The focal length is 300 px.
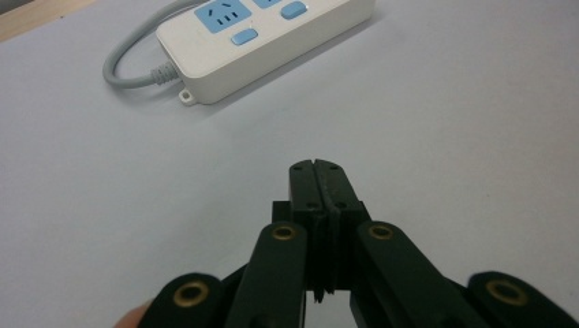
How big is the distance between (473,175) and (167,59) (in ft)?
0.794

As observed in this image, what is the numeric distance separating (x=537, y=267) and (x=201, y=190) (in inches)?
7.48

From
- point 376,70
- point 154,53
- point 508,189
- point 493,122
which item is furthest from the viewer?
point 154,53

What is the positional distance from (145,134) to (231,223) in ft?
0.311

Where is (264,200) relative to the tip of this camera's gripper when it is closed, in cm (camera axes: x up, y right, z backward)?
(-1.4, -2.5, -6.6)

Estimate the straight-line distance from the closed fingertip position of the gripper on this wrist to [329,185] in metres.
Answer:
0.020

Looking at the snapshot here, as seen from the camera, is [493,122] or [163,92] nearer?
[493,122]

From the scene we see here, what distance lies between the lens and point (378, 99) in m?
0.211

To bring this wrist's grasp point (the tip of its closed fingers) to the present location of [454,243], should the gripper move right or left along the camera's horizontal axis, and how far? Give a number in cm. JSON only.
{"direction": "right", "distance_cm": 8.0}

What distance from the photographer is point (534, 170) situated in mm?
178

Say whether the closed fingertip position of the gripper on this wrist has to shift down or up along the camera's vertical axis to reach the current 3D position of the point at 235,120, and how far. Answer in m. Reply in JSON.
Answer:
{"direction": "up", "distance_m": 0.038}

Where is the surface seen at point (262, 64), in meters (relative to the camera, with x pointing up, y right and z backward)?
(0.072, -0.019, -0.215)

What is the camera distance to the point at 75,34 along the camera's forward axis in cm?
27.0

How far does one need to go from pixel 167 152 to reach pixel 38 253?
93mm

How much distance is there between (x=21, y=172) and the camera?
0.659ft

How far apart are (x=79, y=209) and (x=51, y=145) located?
63 millimetres

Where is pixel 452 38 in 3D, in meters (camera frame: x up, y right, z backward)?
(0.100, 0.130, -0.235)

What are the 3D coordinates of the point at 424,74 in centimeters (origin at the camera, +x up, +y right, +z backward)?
(6.7, 10.0, -21.9)

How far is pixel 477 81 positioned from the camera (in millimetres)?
213

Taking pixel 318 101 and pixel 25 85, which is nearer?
pixel 318 101

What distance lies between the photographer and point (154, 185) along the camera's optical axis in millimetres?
190

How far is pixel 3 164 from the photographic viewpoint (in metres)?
0.205

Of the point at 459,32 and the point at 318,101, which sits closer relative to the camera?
the point at 318,101

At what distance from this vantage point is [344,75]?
224 mm

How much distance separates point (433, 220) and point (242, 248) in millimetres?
109

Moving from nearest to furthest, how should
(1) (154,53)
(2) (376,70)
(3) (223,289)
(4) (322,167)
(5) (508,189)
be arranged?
(3) (223,289) < (4) (322,167) < (5) (508,189) < (2) (376,70) < (1) (154,53)

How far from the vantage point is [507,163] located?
0.181 metres
